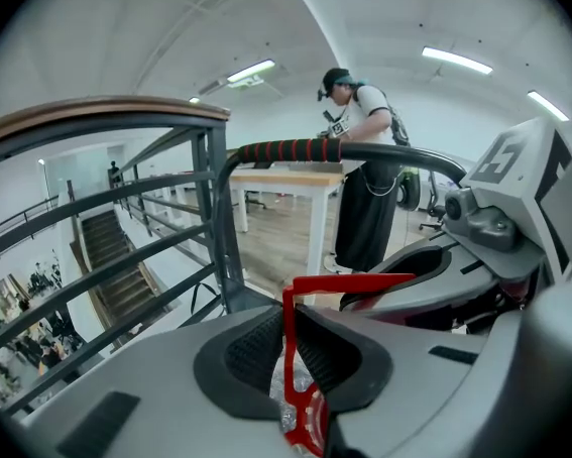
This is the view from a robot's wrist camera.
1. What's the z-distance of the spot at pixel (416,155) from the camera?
164mm
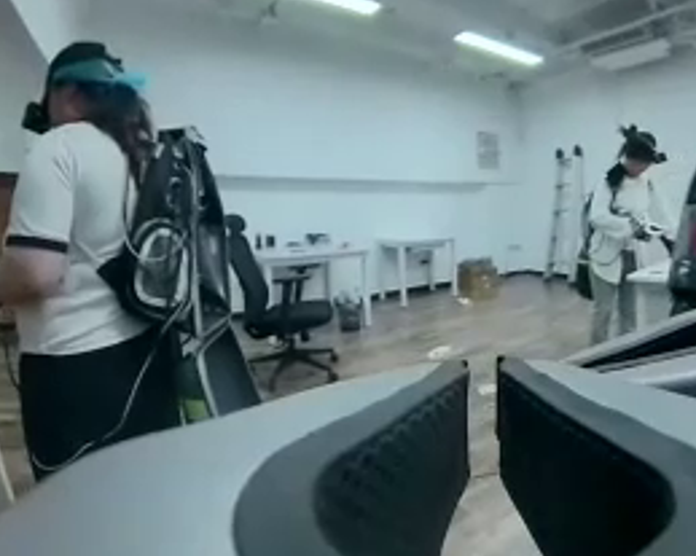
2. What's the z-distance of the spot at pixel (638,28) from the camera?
3092mm
